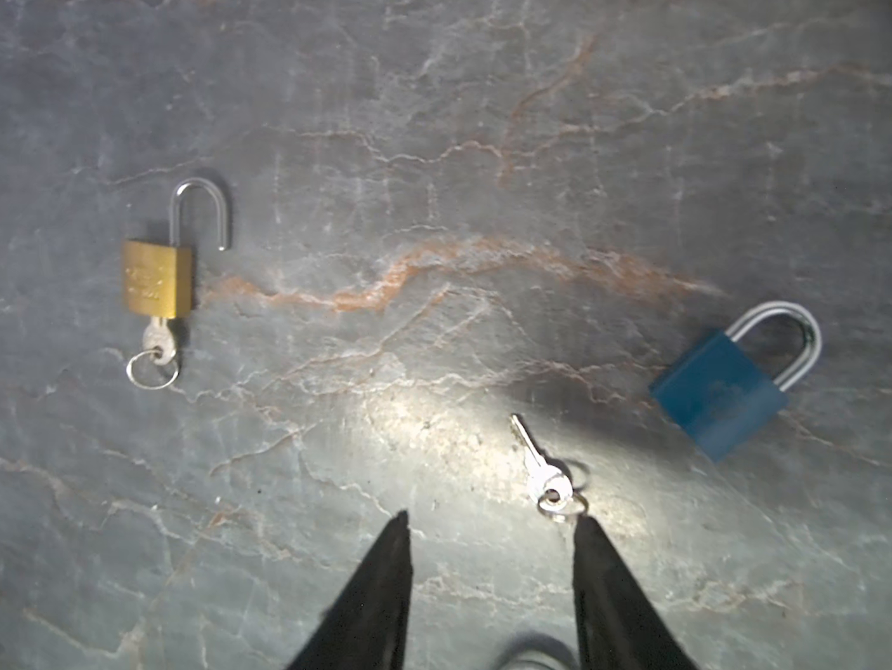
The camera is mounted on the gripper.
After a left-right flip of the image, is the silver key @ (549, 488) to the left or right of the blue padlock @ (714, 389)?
right
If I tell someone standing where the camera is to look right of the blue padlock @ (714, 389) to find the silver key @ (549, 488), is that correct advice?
no
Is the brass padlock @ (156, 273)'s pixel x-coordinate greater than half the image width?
no
